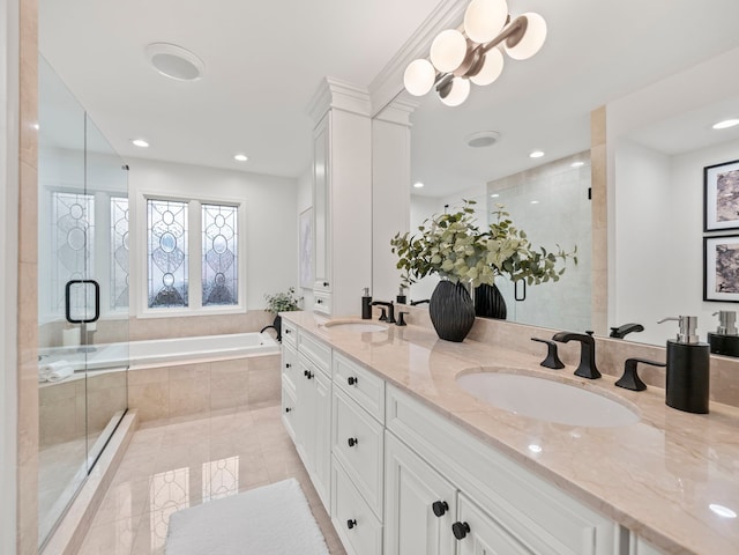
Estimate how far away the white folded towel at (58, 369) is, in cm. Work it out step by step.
Opposite edges: (38, 374), (73, 367)
Physical span ≈ 20.3 cm
Span in pixels = √((73 - 38)² + (374 - 367)²) = 36 px
Focal length ≈ 320 px
Distance = focal length × physical span / span in pixels = 320 × 20.3 / 36 = 180.4 cm
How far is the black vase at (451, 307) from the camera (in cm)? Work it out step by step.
Opposite edges: (452, 281), (452, 342)
Physical span ≈ 26.9 cm
Span in pixels = 342 - 281 = 61 px
Distance = focal length × physical span / span in pixels = 320 × 26.9 / 61 = 141.1 cm
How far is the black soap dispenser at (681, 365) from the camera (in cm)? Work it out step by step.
Opposite edges: (682, 315), (690, 413)
Physical span ≈ 21.3 cm
Span in pixels = √((690 - 682)² + (413 - 315)²) = 98 px
Distance = focal length × physical span / span in pixels = 320 × 21.3 / 98 = 69.6 cm
